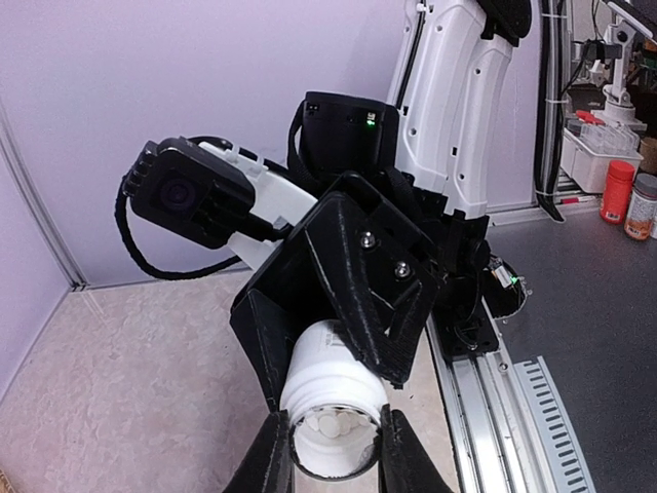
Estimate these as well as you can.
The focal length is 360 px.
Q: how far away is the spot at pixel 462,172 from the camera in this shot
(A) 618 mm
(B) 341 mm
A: B
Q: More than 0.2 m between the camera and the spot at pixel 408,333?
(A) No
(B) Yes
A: A
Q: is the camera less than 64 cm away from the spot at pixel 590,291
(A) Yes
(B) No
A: A
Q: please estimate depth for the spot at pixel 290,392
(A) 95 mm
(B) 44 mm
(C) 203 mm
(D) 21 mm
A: A
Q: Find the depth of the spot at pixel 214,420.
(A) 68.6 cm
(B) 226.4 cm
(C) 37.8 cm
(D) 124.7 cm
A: C
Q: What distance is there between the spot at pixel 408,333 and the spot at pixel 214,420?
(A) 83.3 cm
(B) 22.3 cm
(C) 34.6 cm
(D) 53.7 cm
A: C
